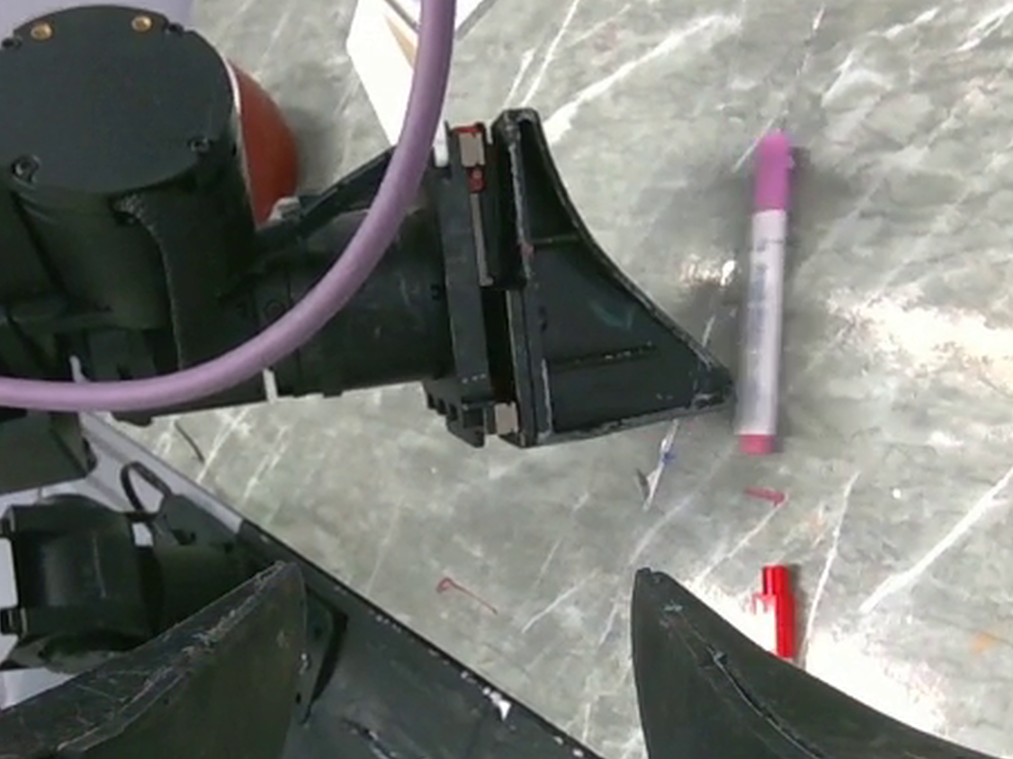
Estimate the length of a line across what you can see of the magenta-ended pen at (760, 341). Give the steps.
Physical span: about 12.6 cm
Opposite edges: (755, 454), (772, 134)
Span in pixels = sqrt((772 - 755)^2 + (454 - 134)^2) = 320 px
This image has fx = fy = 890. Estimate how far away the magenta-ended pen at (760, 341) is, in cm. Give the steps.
Depth = focal length * physical span / span in pixels = 890 * 12.6 / 320 = 35.0 cm
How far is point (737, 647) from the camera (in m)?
0.107
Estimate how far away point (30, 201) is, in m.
0.192
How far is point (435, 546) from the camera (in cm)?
45.0
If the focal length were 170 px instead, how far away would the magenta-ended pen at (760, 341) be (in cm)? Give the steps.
Depth = focal length * physical span / span in pixels = 170 * 12.6 / 320 = 6.7 cm
